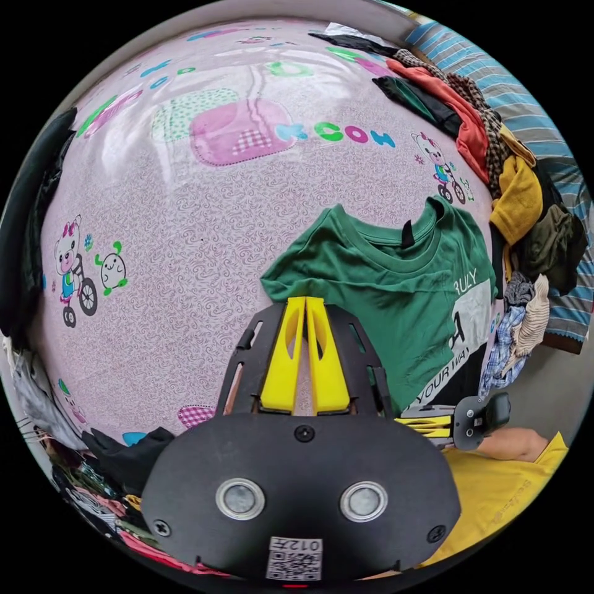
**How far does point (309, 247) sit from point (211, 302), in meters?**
0.106 m

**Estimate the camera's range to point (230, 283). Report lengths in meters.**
0.155 m

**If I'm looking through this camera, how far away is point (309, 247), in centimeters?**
16.0 cm

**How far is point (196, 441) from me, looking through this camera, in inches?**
1.6 in

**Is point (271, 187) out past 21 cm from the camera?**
no

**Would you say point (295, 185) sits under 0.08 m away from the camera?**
no

